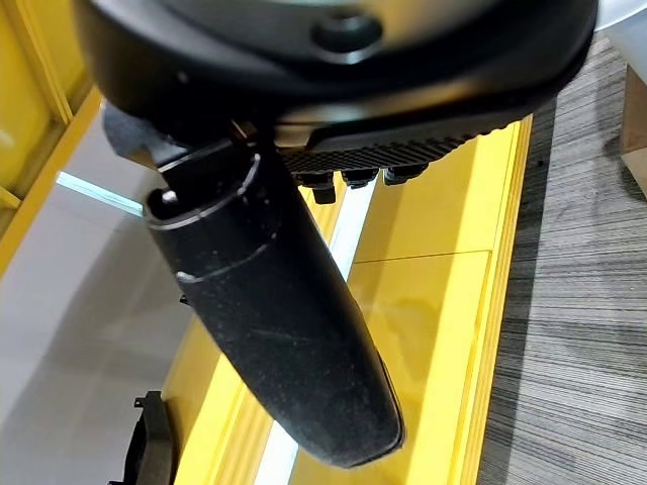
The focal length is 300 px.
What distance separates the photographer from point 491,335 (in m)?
0.521

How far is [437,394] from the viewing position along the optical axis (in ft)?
1.767

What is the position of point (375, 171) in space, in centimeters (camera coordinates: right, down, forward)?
(1.9, -2.9, 11.1)

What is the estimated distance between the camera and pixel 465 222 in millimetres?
640

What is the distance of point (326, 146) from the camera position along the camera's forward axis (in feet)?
0.224

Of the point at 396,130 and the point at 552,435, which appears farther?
the point at 552,435

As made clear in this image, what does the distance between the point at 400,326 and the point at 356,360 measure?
2.062ft

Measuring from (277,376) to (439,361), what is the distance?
0.564 metres

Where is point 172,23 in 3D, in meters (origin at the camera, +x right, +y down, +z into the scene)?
(-0.022, -0.033, 0.045)

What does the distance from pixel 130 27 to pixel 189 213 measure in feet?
0.098

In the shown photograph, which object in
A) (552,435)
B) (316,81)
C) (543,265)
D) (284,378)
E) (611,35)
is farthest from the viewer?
(543,265)

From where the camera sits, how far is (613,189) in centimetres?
59.7

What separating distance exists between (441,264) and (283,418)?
0.626m

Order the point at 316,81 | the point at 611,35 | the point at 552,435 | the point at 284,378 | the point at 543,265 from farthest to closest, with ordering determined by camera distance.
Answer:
1. the point at 543,265
2. the point at 552,435
3. the point at 611,35
4. the point at 284,378
5. the point at 316,81

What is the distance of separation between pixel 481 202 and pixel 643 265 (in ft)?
0.918

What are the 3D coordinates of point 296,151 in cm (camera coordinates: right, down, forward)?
(-0.6, -2.4, 7.2)

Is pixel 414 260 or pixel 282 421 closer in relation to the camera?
pixel 282 421

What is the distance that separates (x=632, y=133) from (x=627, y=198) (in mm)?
166

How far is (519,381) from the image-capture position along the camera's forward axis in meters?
0.610

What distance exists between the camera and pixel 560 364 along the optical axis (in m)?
0.565

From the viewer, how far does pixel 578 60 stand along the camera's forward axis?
5.4 cm

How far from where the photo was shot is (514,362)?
2.072 ft
